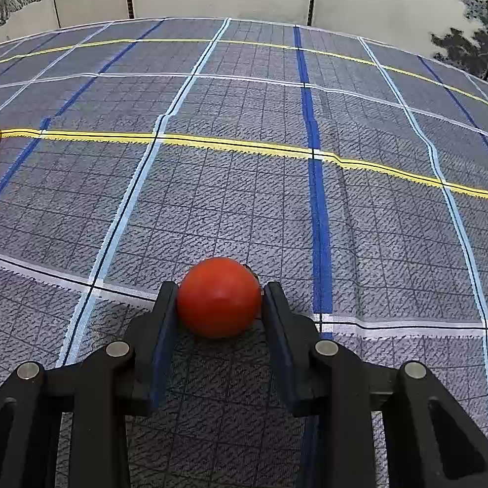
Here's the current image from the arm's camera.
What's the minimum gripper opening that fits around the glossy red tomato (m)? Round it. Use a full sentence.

From the image, the width of the glossy red tomato is estimated at 0.03 m.

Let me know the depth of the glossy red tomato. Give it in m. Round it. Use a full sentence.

Relative to the camera, the glossy red tomato sits at a depth of 0.10 m.

